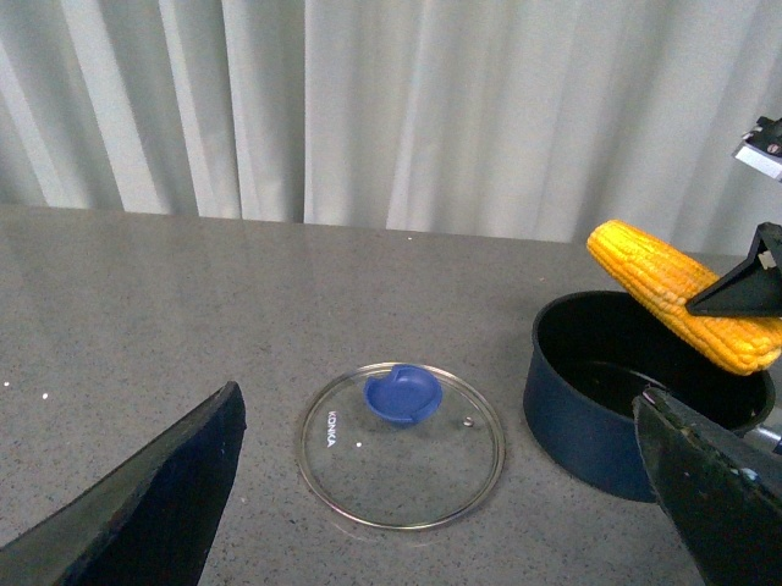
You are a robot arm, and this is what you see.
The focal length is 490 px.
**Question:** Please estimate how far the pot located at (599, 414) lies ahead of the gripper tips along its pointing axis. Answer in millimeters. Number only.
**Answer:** 165

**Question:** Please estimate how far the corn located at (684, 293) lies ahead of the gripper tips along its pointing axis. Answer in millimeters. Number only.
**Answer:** 221

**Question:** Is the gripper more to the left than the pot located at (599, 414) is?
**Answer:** yep

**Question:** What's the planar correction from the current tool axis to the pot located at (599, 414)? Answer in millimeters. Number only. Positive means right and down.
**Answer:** 132, 159

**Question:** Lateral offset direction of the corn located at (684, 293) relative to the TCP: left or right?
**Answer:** right

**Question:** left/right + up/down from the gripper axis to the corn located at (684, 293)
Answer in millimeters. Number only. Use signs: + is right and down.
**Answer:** 201, 98

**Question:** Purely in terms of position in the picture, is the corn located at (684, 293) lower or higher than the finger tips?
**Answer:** higher

